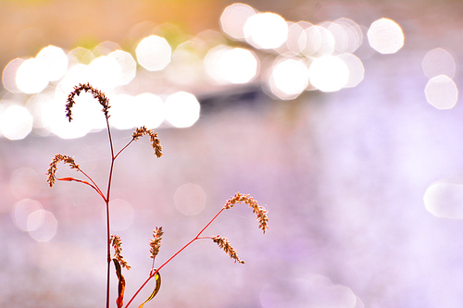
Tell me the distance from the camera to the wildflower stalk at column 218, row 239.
Close to 249 millimetres.
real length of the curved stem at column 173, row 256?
Around 83 millimetres long.
